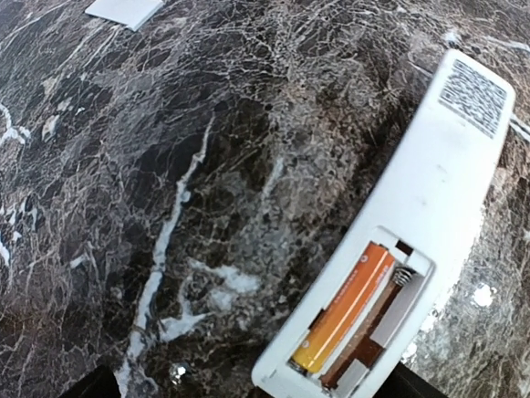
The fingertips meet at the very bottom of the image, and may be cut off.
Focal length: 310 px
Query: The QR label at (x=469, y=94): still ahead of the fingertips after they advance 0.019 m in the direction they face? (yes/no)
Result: yes
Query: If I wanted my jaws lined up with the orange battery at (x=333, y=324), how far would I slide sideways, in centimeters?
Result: 2.4 cm right
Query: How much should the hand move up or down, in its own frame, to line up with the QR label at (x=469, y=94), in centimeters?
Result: 9.3 cm up
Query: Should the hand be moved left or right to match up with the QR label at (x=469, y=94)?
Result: right
